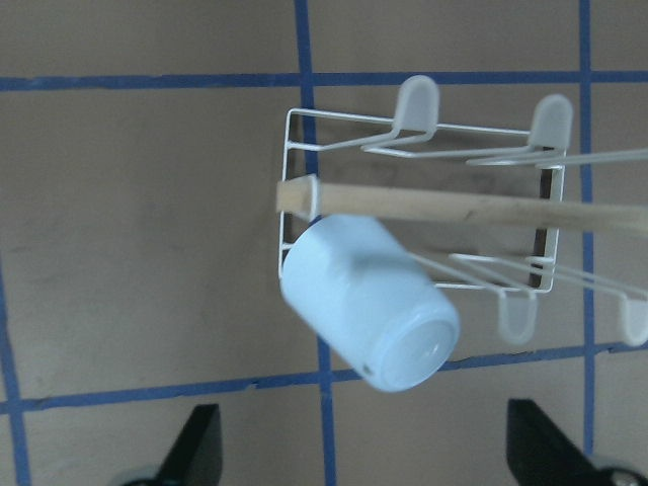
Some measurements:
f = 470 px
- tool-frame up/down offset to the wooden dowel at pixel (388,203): Up 7.0 cm
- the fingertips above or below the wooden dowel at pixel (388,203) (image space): Below
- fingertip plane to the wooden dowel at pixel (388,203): 4.9 cm
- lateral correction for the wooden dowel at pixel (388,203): Right
